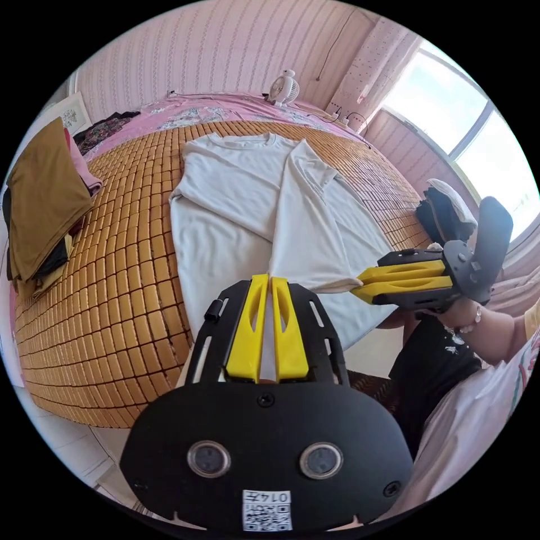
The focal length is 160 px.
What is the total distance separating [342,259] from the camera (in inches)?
11.74

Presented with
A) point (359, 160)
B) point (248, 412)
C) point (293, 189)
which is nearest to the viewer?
point (248, 412)

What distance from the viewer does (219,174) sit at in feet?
1.062

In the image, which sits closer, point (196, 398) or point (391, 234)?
point (196, 398)

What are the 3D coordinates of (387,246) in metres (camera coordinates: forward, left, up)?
(0.368, -0.323, 0.083)

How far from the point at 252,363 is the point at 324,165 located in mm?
580

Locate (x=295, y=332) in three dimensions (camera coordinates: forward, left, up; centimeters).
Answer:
(7.8, -1.3, -2.9)

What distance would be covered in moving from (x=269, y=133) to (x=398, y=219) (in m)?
0.574

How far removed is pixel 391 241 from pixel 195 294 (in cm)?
51.9

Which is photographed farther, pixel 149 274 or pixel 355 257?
pixel 355 257

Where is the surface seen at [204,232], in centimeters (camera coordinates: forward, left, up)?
(25.9, 11.7, 7.7)

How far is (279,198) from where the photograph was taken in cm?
32.7

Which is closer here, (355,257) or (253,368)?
(253,368)

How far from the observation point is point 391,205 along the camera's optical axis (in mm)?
488

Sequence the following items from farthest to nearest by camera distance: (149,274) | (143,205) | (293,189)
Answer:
(293,189)
(143,205)
(149,274)

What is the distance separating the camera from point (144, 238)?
22.5 centimetres

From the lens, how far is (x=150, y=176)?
0.278 metres

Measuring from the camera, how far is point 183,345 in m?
0.191

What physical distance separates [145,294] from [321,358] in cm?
25.5

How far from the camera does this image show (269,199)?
0.323 meters

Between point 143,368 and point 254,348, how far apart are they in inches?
8.70

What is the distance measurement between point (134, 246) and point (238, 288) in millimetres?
252

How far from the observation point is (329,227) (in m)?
0.317
